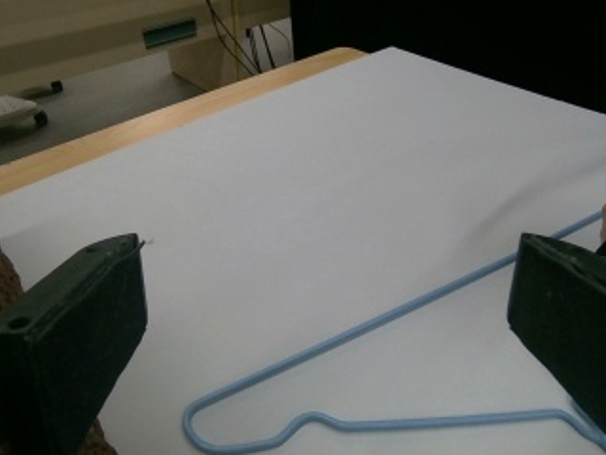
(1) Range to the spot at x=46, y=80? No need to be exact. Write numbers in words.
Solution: one thousand two hundred fourteen millimetres
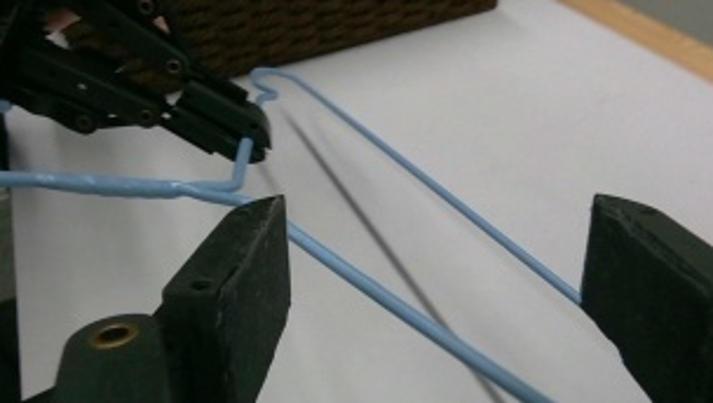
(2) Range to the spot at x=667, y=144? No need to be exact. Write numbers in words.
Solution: three hundred thirty-eight millimetres
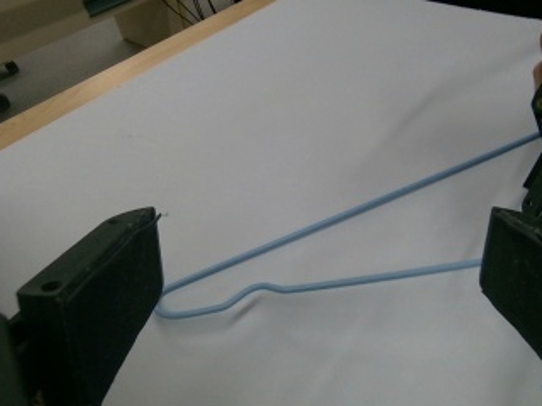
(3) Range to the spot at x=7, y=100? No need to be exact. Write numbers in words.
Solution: one thousand six hundred four millimetres
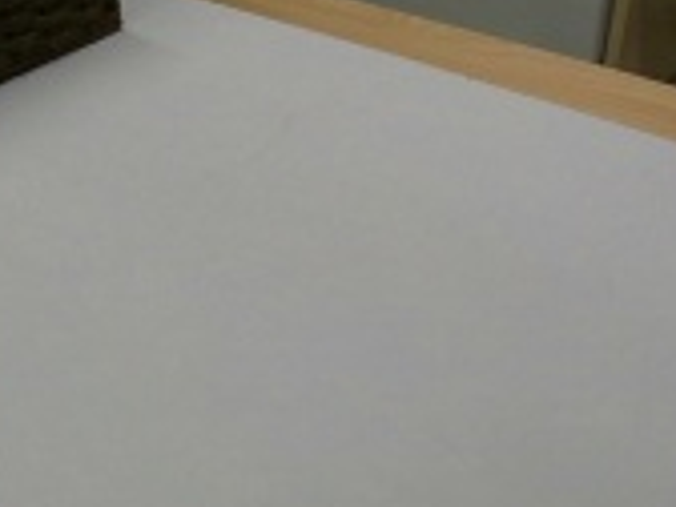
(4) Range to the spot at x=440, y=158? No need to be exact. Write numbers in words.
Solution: four hundred twenty-two millimetres
